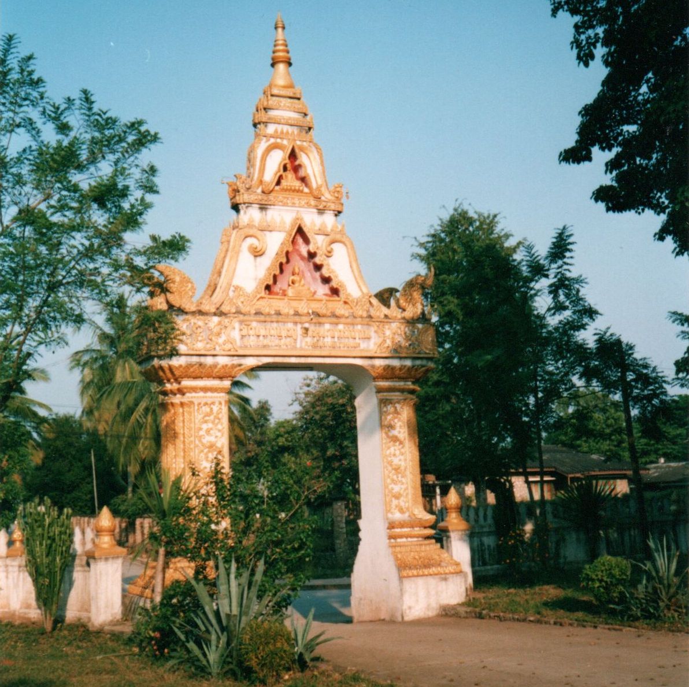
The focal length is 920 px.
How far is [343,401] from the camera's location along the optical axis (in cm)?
3528

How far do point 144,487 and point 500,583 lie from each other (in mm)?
7680

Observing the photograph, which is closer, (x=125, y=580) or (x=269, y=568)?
(x=269, y=568)

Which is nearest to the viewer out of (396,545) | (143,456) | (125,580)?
(396,545)

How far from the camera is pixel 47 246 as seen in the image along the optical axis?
36.9 ft

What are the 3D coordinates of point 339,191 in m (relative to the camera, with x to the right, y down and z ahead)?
(-0.09, -2.59, 15.66)

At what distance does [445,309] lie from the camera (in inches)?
927

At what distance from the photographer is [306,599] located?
19.5 meters

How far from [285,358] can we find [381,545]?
3377 millimetres

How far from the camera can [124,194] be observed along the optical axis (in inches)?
484

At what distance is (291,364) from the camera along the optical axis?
47.6ft

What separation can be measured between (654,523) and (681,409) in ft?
13.7

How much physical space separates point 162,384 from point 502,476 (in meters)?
7.51

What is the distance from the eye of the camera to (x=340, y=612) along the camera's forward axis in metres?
16.2

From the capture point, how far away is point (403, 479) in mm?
15070

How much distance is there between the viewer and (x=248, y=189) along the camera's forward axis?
49.2ft

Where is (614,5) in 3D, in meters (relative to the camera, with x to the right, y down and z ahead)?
(3.92, -4.91, 13.41)

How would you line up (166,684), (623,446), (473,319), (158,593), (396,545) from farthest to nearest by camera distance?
(623,446) → (473,319) → (396,545) → (158,593) → (166,684)

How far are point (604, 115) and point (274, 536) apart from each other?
8359 mm

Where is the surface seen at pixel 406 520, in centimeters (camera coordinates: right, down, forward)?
(100, 286, 1489)

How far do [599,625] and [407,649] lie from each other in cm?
253

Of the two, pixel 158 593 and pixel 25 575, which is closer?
pixel 158 593
